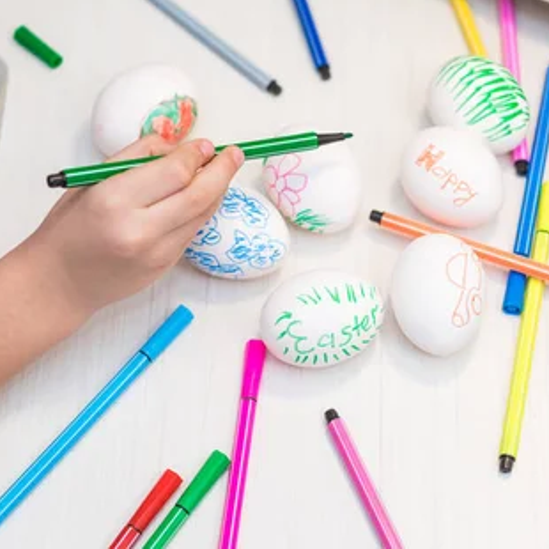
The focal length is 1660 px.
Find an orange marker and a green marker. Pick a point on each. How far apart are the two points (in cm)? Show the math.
Orange marker: pixel (544, 273), depth ≈ 77.4 cm
Green marker: pixel (245, 147), depth ≈ 74.5 cm
Difference across the image ≈ 14.8 cm
Depth difference = 77.4 - 74.5 = 2.9 cm
Total distance = √(difference across the image² + depth difference²) = √(14.8² + 2.9²) = 15.1 cm
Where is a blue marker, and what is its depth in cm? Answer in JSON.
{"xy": [533, 188], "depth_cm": 80.7}
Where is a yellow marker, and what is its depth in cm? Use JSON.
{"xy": [528, 328], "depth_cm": 76.1}
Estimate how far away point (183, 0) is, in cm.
88.1
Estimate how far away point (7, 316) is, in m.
0.730
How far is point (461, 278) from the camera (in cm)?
74.4
